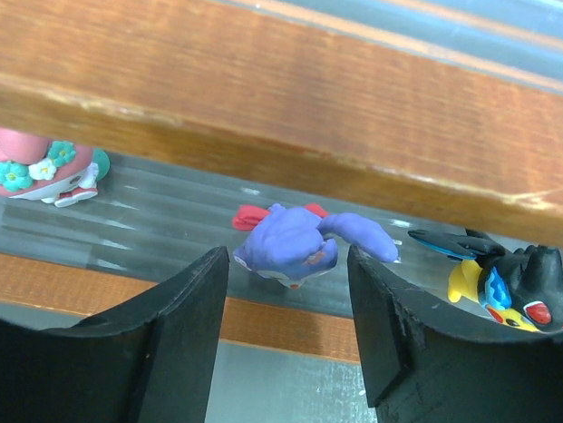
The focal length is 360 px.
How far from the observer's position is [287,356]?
0.18 m

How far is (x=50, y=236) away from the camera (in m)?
0.17

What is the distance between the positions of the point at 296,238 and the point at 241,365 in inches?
3.69

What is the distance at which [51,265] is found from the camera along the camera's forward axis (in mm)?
161

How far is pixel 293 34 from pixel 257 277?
0.490 ft

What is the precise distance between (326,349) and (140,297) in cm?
10.2

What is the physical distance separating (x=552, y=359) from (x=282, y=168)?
3.6cm

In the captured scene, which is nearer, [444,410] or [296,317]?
[444,410]

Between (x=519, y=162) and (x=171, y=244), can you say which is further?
(x=171, y=244)

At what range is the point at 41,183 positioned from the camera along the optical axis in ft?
0.42

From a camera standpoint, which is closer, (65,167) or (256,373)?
(65,167)

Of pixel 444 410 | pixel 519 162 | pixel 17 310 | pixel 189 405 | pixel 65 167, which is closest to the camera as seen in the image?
pixel 519 162

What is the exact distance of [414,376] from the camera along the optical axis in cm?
6.9

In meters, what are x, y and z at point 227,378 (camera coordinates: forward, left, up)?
(0.178, 0.027, -0.084)

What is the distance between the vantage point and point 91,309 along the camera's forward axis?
0.16 meters

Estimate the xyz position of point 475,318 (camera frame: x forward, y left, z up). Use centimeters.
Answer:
(7.6, -4.2, -2.3)

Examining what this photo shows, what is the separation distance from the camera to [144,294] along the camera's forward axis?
0.311 ft

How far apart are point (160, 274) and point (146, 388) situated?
0.364 feet

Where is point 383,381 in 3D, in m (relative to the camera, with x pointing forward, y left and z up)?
(0.093, -0.027, -0.045)

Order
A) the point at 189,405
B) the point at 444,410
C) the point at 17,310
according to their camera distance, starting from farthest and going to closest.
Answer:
the point at 17,310, the point at 189,405, the point at 444,410

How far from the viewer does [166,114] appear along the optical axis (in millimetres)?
36

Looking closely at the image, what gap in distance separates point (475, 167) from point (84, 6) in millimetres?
48

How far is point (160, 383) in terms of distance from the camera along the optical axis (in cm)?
7.5
